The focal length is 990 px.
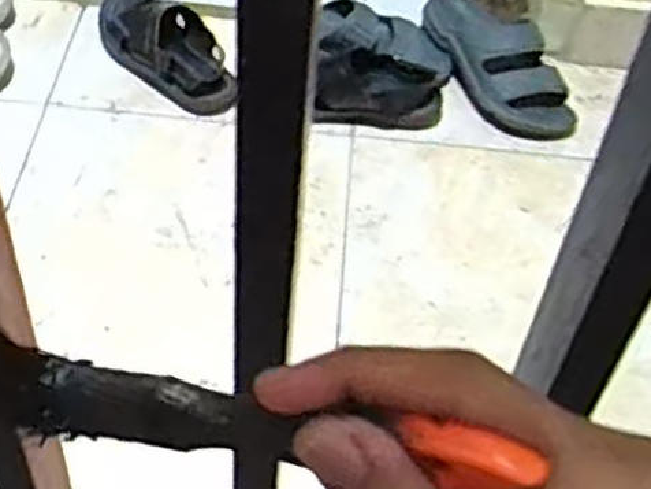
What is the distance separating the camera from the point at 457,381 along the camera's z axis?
220 millimetres

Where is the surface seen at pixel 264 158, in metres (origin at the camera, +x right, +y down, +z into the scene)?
(-0.079, -0.112, 1.279)

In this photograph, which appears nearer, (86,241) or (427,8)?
(86,241)

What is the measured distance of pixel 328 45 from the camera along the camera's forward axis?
130.8 cm

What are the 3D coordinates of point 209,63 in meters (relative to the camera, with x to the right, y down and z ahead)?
(-0.157, -0.246, 1.337)

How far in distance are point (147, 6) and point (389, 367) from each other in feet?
4.061

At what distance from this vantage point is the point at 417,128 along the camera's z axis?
133.2cm

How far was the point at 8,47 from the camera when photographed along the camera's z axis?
1327 millimetres

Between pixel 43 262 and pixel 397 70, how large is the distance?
1.746 feet

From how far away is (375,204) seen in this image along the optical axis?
4.048 feet

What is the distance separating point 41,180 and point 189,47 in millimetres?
296

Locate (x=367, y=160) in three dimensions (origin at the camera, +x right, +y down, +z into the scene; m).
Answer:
(0.054, -0.108, 1.279)

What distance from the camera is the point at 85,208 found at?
116.8 centimetres

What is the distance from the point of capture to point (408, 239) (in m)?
1.194

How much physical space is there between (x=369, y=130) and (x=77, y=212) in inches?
16.03

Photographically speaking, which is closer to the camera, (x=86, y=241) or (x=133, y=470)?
(x=133, y=470)

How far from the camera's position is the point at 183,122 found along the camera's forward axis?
130.8 cm

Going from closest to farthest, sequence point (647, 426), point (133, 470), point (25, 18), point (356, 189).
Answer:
point (133, 470), point (647, 426), point (356, 189), point (25, 18)

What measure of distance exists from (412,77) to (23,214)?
0.536m

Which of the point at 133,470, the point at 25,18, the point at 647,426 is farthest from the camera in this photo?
the point at 25,18

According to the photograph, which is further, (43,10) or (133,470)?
(43,10)

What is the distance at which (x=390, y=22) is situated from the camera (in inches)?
56.15

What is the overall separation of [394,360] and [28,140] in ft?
3.621
